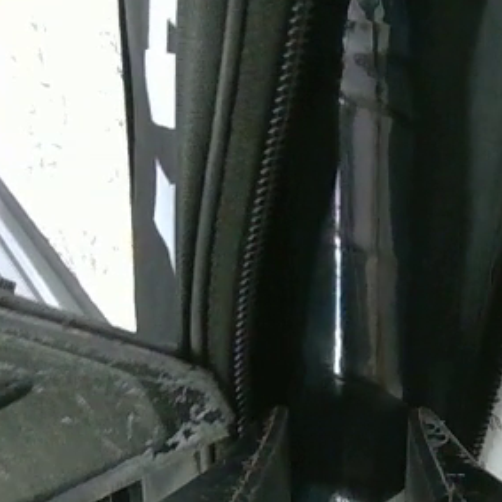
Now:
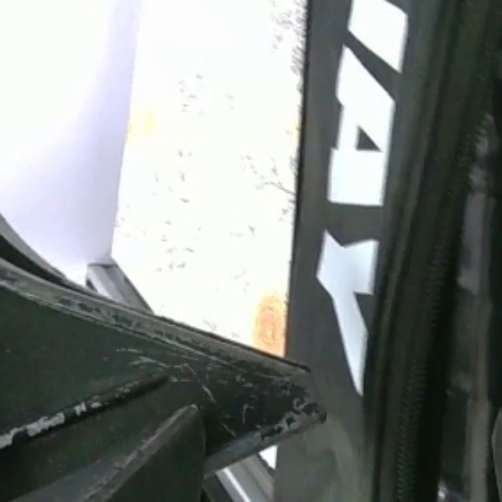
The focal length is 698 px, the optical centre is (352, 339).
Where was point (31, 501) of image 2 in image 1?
on the gripper
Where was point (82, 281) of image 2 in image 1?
out of view
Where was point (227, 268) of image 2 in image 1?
[100, 170]
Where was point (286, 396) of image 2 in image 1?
moved
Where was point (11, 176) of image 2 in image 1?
out of view
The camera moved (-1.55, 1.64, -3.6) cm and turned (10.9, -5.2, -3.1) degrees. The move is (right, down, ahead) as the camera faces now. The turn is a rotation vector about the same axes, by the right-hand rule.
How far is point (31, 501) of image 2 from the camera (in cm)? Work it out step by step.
Same point in image 1: it moves with the camera, so can't triangulate
Estimated depth ≈ 9.6 cm
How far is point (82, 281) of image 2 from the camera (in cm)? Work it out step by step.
Same point in image 1: out of view, so can't triangulate
Estimated depth ≈ 59.0 cm
